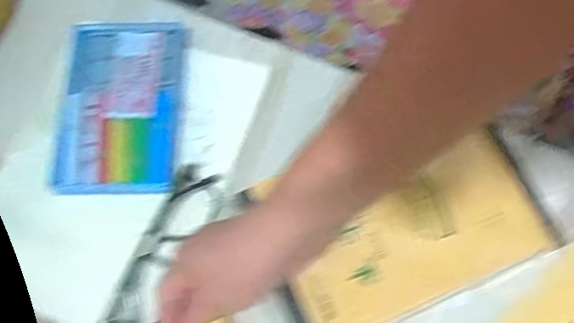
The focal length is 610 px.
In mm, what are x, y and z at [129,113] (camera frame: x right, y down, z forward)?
(-129, -39, 495)

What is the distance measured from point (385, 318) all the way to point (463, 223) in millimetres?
91

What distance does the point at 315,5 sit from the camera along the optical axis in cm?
94.1

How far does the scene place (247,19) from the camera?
3.476 feet

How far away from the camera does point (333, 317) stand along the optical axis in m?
0.419

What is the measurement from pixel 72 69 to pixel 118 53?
0.042m

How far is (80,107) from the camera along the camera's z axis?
51.5cm

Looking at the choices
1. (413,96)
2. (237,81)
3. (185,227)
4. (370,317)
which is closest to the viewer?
(413,96)

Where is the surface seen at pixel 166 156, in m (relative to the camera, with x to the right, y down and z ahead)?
(-0.098, -0.004, 0.490)

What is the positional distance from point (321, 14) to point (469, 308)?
2.027 ft

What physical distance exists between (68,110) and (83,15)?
0.165m

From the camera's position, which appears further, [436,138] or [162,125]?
[162,125]

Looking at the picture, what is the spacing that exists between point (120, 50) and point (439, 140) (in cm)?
32.6

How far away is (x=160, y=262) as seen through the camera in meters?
0.465

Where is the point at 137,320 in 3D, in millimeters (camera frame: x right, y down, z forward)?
(-110, 118, 448)

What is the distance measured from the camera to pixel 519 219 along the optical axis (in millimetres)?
448

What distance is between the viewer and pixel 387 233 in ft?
1.444

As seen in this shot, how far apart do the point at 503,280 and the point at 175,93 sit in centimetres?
30.2

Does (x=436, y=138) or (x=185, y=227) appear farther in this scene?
(x=185, y=227)

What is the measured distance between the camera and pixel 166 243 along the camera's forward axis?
0.472 meters

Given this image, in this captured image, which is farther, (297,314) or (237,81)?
(237,81)

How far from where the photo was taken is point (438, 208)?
0.446 meters

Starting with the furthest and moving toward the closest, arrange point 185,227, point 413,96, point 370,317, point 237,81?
point 237,81, point 185,227, point 370,317, point 413,96
